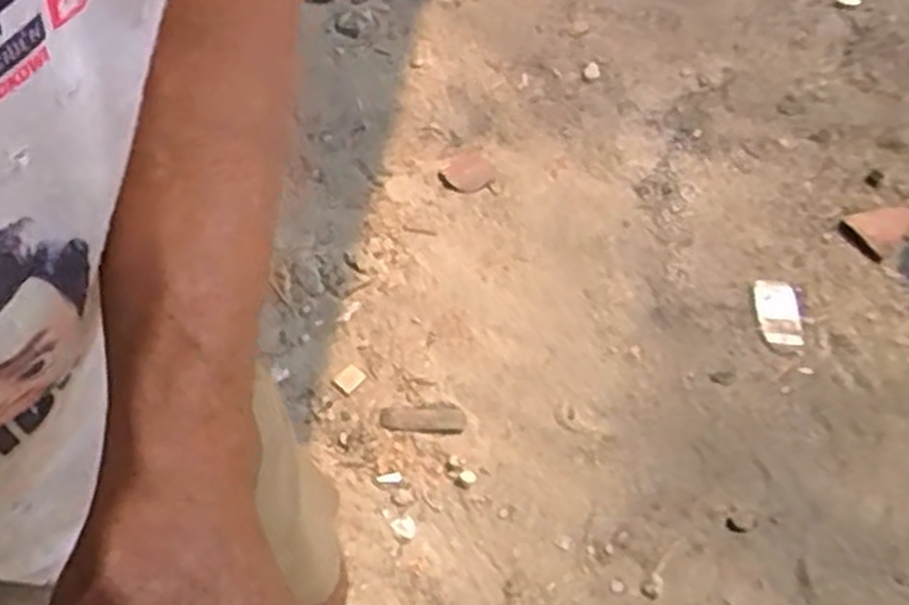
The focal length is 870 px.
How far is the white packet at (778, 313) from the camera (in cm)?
141.5
